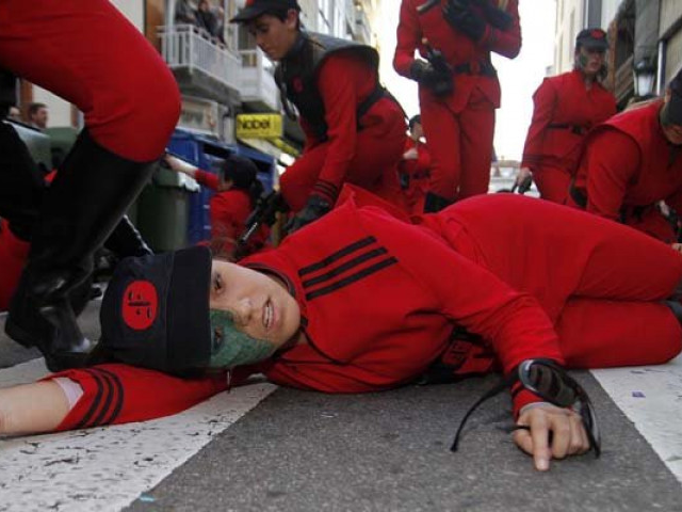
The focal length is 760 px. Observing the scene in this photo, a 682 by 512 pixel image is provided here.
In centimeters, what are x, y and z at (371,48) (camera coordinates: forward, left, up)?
(423, -17, 115)

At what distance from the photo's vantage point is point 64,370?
180 cm

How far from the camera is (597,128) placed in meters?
3.60

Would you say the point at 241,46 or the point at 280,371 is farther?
the point at 241,46

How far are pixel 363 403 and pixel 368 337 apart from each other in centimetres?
16

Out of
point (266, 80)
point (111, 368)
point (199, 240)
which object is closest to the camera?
point (111, 368)

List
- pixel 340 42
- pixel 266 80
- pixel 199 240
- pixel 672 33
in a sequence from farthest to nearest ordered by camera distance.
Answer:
pixel 266 80 → pixel 672 33 → pixel 199 240 → pixel 340 42

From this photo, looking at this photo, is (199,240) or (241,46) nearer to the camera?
(199,240)

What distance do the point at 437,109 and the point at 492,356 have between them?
2644 millimetres

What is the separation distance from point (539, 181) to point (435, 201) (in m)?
1.43

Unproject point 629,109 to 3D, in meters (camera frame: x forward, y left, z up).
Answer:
(3.84, -1.43, 0.73)

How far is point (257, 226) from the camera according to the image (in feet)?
18.2

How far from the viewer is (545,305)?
2133 millimetres

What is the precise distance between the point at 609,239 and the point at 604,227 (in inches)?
1.9

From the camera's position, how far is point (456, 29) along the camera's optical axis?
175 inches

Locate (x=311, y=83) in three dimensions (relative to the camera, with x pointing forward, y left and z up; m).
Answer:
(4.17, 0.16, 0.95)

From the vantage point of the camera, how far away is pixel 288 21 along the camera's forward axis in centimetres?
416

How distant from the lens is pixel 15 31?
5.73 ft

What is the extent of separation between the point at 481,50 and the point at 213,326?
341 cm

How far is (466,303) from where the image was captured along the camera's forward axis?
5.69 ft

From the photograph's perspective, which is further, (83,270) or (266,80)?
(266,80)

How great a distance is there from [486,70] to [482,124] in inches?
12.5

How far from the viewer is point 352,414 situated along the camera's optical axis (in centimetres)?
171
